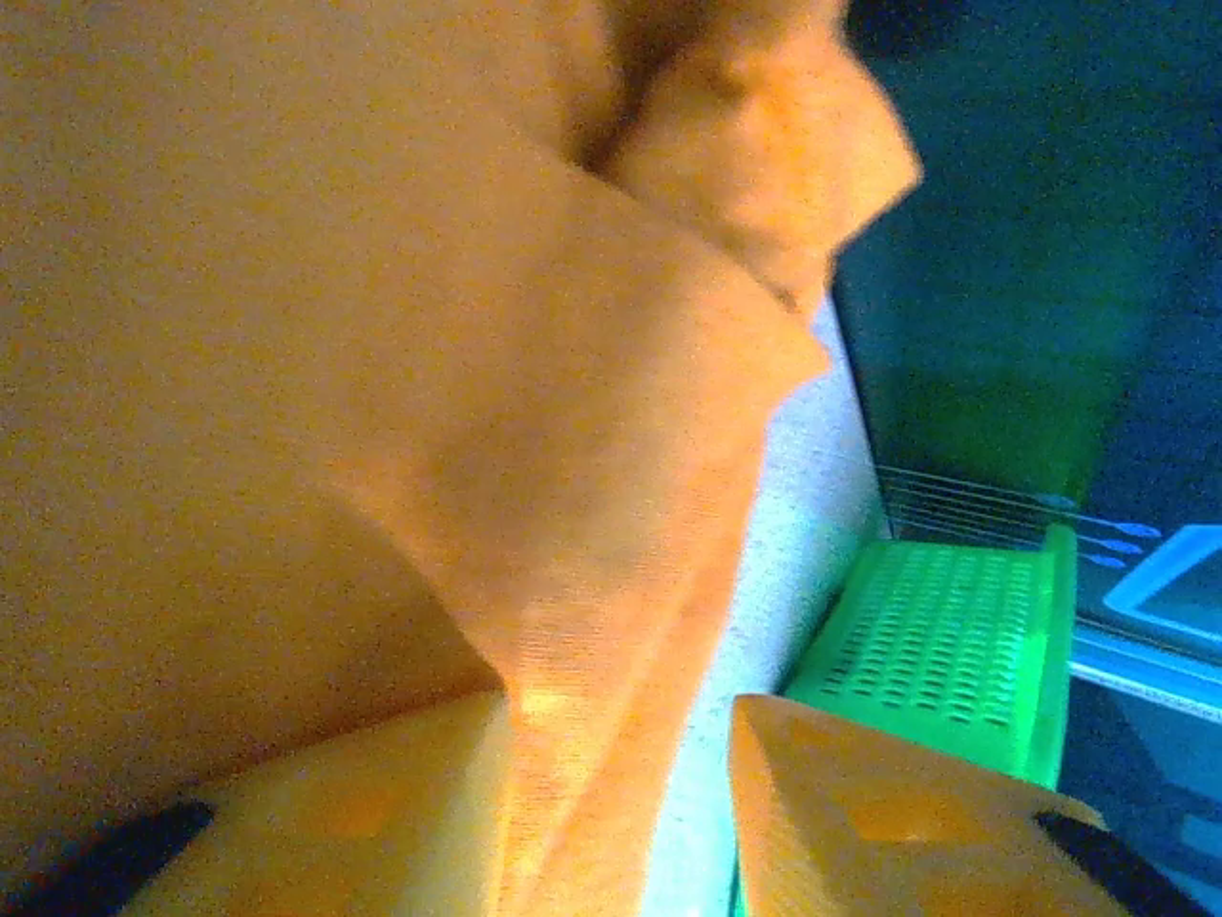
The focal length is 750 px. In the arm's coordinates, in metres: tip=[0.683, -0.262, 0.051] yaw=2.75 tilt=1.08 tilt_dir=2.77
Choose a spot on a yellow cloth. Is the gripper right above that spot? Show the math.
Yellow cloth: at (388, 411)
Spot straight below the gripper: (479, 671)
Error right in the picture ≈ -0.004 m
Error up in the picture ≈ 0.038 m
Picture right, in the arm's axes = (cos(yaw), sin(yaw)) = (cos(2.75), sin(2.75)) = (-0.924, 0.382)
Picture up, in the arm's axes = (-sin(yaw), cos(yaw)) = (-0.382, -0.924)
Move = error right × picture right + error up × picture up = -0.004 × (-0.924, 0.382) + 0.038 × (-0.382, -0.924) = (-0.011, -0.037) m
Target = tip + move = (0.683, -0.262) + (-0.011, -0.037) = (0.672, -0.299) m
Distance to move = √((-0.011)² + (-0.037)²) = 0.039 m
Lined up (within 0.02 m)? 0.039 ≥ 0.02, so no
